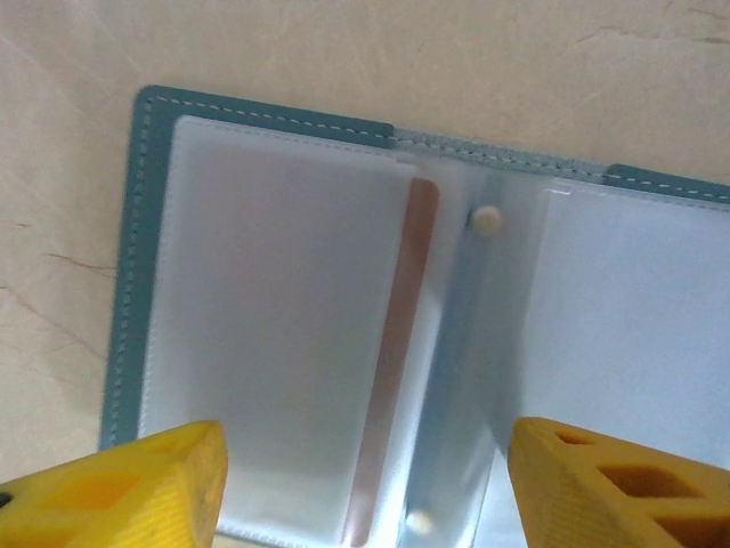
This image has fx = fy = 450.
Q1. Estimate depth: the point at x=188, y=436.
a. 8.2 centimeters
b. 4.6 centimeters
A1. a.

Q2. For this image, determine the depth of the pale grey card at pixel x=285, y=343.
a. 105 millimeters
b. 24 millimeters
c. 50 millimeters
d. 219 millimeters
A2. a.

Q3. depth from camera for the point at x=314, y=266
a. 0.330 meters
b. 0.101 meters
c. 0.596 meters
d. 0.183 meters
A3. b.

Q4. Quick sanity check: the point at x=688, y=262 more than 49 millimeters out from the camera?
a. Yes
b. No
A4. a.

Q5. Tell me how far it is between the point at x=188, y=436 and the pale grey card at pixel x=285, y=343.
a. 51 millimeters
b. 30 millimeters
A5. b.

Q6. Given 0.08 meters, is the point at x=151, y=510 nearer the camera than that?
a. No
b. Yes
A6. b.

